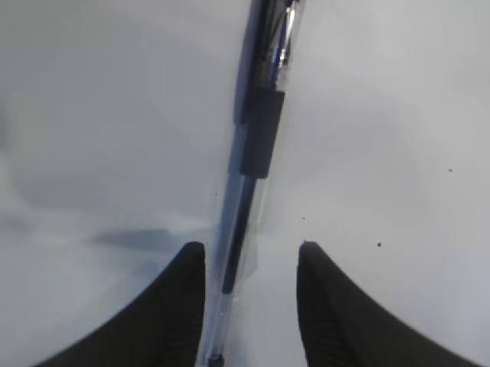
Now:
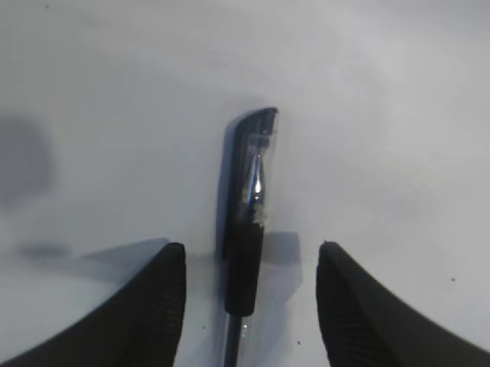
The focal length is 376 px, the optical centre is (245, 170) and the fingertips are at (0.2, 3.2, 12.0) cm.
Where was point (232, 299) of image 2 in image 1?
[248, 161]
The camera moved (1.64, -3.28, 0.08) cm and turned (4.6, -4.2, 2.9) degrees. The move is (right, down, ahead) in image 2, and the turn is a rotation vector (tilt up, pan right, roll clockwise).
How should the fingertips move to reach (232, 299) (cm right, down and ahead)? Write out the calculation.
Same point in image 1: (248, 161)
Lens distortion: small
Without the rotation = (248, 161) rotated by (-4.6, 4.2, -2.9) degrees = (276, 190)
Disparity in y = 190 - 299 = -109 px
Pixels from centre = 190 - 170 = 20 px
Depth = (focal length · move down - pixels from centre · move ahead) / disparity = (376 · (-3.28) - 20 · 0.08) / (-109) = (-1233.28 - 1.6) / (-109) = -1234.88 / (-109) = 11.3 cm
Right of the camera = (x - centre x) · depth / focal length = (232 - 245) · 11.3 / 376 = -0.4 cm
Down from the camera = (y - centre y) · depth / focal length = (299 - 170) · 11.3 / 376 = 3.9 cm
Offset = (right, down, depth) - fingertips = (-0.4, 3.9, 11.3) - (0.2, 3.2, 12.0) = (-0.6, 0.7, -0.7) cm
Between the fingers? yes
